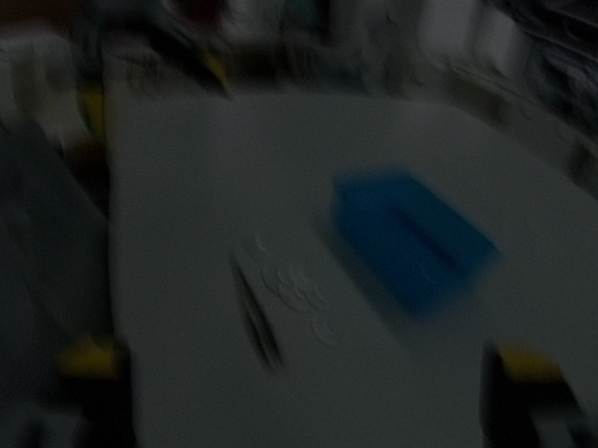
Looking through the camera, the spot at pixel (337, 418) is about 19.1 centimetres away.
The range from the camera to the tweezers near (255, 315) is 25.4 centimetres.
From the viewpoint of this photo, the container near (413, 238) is 36.1 centimetres away.
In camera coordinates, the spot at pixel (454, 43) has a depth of 438.5 centimetres.
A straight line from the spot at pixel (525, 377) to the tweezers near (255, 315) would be 21.5 centimetres long.
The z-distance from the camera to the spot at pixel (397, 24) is 357.6 centimetres.
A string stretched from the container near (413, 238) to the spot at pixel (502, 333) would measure 16.0 centimetres.
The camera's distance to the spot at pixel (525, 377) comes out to 7.0 centimetres.
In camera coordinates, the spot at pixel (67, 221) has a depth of 25.1 centimetres.
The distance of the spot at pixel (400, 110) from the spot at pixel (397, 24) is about 388.9 centimetres.
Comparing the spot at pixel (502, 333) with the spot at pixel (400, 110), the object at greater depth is the spot at pixel (400, 110).
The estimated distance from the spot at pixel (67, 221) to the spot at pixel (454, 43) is 609.3 centimetres.
